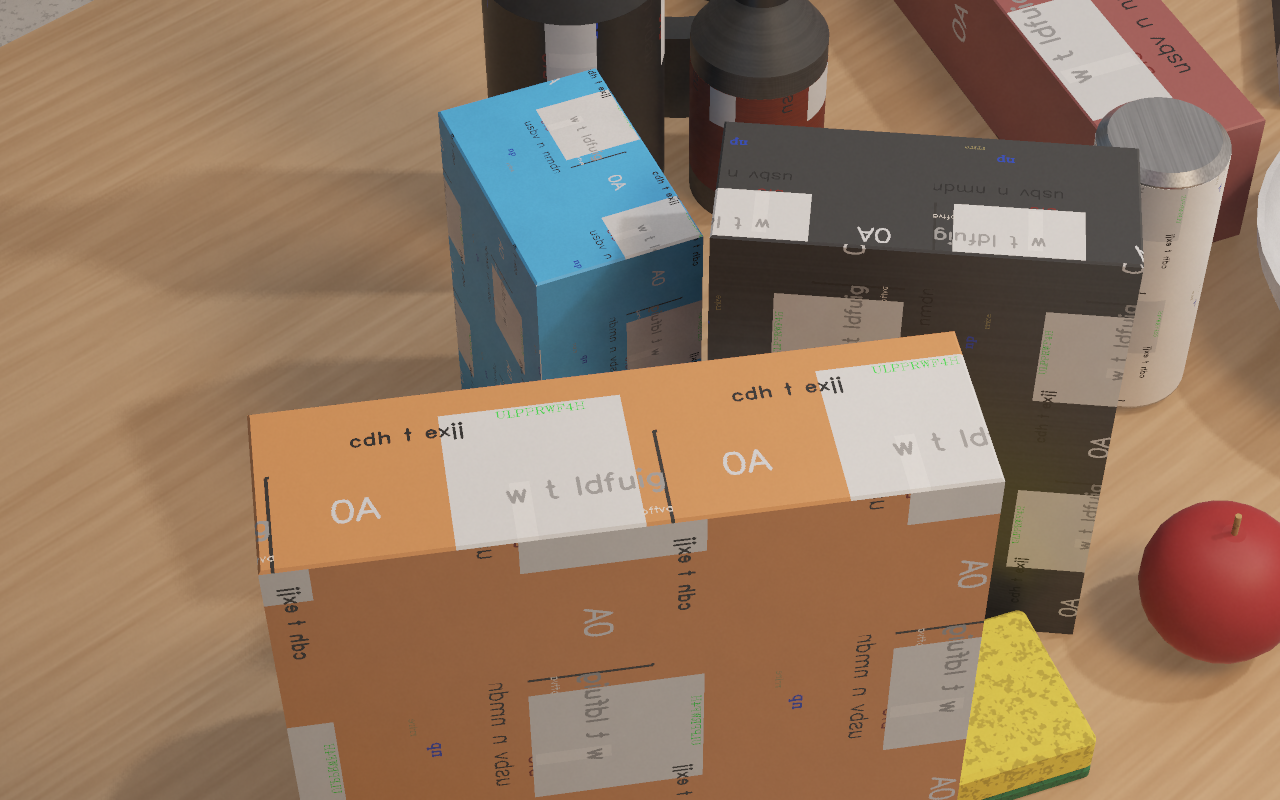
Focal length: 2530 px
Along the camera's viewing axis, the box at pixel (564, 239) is 92 cm out.
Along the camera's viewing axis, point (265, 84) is 123 cm out.
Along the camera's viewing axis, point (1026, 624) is 97 cm out.
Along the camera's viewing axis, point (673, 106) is 120 cm out.
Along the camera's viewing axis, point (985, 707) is 94 cm out.
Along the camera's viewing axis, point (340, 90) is 122 cm out.
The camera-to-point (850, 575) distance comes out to 70 cm.
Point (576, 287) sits 91 cm from the camera.
